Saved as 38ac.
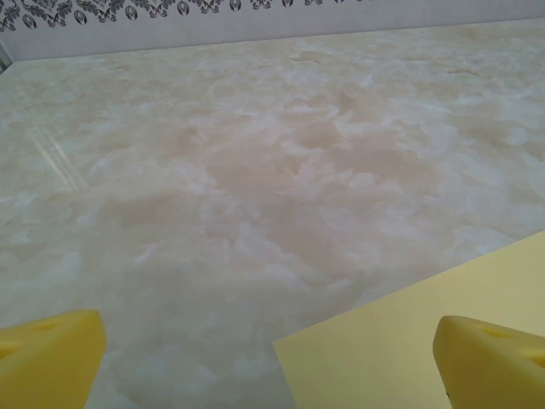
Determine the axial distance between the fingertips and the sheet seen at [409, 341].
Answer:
The fingertips would come level with the sheet seen at [409, 341] after a forward move of 0.048 m.
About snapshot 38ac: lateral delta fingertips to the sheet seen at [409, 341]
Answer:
The arm's lateral step to align the jaws with the sheet seen at [409, 341] is 0.068 m right.
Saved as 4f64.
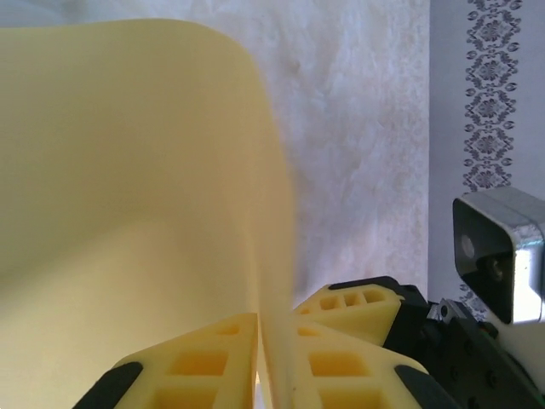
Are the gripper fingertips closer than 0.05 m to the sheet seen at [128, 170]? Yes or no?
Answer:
no
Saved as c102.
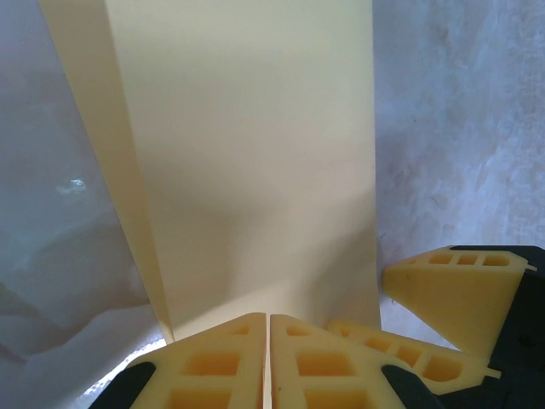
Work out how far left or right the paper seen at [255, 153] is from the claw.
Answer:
The lateral move that lines the hand up with the paper seen at [255, 153] is 0.005 m left.
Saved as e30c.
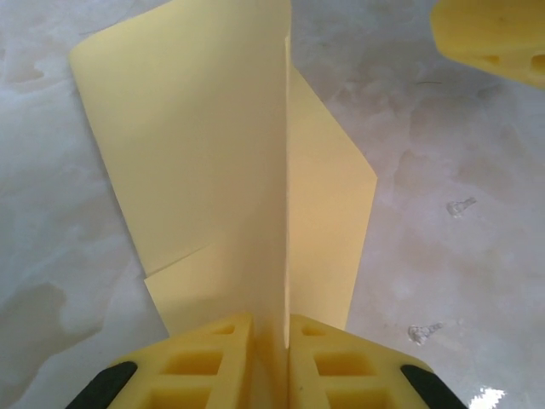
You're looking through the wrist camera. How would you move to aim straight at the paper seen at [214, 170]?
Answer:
To face the paper seen at [214, 170] head-on, the hand should translate 0.021 m left and 0.028 m up.
